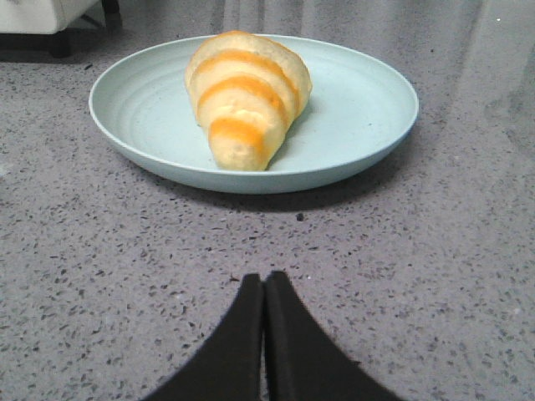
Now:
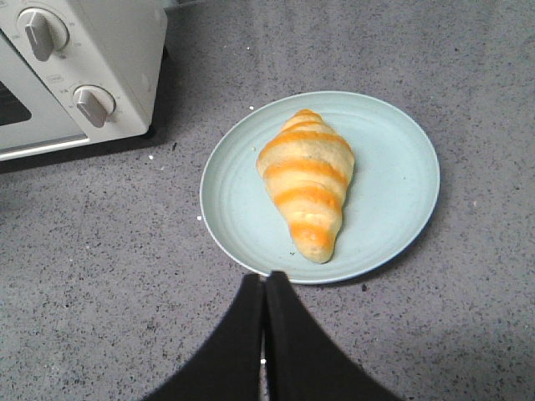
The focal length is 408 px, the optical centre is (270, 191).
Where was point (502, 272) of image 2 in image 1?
[498, 223]
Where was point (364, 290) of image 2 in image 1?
[301, 219]
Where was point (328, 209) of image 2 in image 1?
[270, 107]
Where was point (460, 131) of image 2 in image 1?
[437, 102]
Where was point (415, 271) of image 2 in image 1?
[376, 209]
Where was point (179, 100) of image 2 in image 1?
[114, 39]
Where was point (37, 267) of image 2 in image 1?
out of view
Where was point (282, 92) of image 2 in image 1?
hidden
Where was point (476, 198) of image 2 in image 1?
[458, 153]
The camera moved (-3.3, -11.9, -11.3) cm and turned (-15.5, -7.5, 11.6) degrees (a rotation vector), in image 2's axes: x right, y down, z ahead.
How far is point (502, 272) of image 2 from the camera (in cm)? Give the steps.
Match in image 1: (498, 223)
Lens distortion: small
With the camera's turn undone = (498, 223) rotated by (15.5, 7.5, -11.6) degrees = (573, 51)
Shift in y = 51 − 272 = -221 px
Pixels from centre = 51 − 191 = -140 px
Depth = (focal length × move down − pixels from centre × move ahead) / shift = (408 × (-11.9) − (-140) × (-11.3)) / (-221) = (-4855.2 − 1582) / (-221) = -6437.2 / (-221) = 29.1 cm
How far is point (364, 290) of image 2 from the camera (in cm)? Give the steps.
Match in image 1: (301, 219)
Lens distortion: small
With the camera's turn undone = (301, 219) rotated by (15.5, 7.5, -11.6) degrees = (350, 95)
Shift in y = 95 − 290 = -195 px
Pixels from centre = 95 − 191 = -96 px
Depth = (focal length × move down − pixels from centre × move ahead) / shift = (408 × (-11.9) − (-96) × (-11.3)) / (-195) = (-4855.2 − 1084.8) / (-195) = -5940 / (-195) = 30.5 cm
